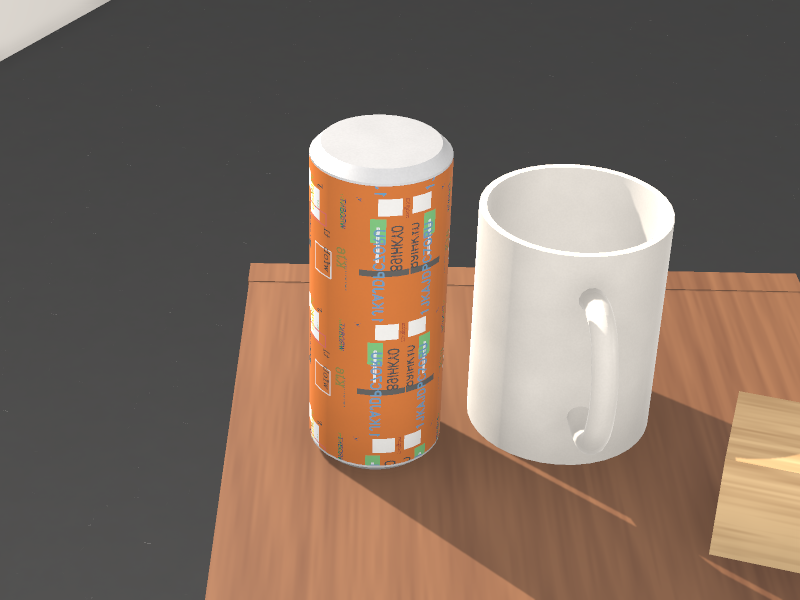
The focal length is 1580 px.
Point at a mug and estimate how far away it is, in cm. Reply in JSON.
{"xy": [565, 310], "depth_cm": 60.0}
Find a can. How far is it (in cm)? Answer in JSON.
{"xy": [378, 288], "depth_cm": 58.2}
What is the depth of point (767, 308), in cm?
74.4
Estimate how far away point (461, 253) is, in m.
3.401
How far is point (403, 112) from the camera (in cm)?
400.0
